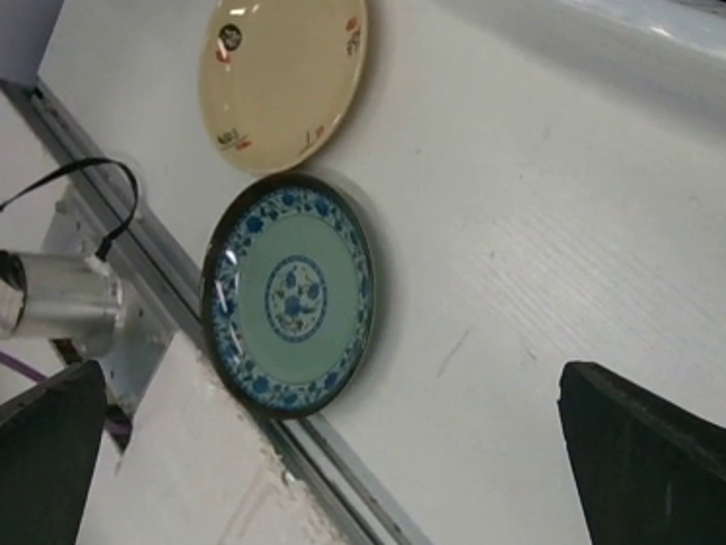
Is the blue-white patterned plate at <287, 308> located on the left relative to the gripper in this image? yep
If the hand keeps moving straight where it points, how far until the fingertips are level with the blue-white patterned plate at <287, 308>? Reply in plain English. The along-axis distance from the fingertips to the blue-white patterned plate at <287, 308> works out to 21.5 cm.
